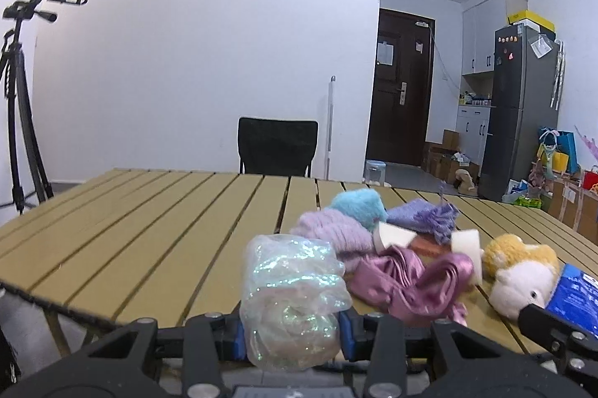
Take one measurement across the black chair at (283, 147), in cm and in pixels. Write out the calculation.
Actual size ~ 35.7 cm
Endpoints: (237, 145), (315, 149)
Size in the image = sqrt((315 - 237)**2 + (149 - 145)**2) = 78 px
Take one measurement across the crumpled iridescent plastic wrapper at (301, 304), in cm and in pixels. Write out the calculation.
Actual size ~ 4.3 cm
Endpoints: (241, 299), (348, 308)
Size in the image = sqrt((348 - 241)**2 + (308 - 299)**2) = 107 px
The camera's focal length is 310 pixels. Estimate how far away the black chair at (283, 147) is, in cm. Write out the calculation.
Depth = focal length * actual size / size in the image = 310 * 35.7 / 78 = 141.9 cm
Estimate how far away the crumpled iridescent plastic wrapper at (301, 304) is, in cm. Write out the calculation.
Depth = focal length * actual size / size in the image = 310 * 4.3 / 107 = 12.5 cm
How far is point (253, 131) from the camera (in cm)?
136.5
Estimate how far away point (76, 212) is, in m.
0.434
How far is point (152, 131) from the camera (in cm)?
182.1
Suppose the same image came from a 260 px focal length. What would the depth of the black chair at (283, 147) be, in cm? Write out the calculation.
Depth = focal length * actual size / size in the image = 260 * 35.7 / 78 = 119.0 cm
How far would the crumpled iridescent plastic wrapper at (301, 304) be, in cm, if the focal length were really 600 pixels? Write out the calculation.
Depth = focal length * actual size / size in the image = 600 * 4.3 / 107 = 24.1 cm
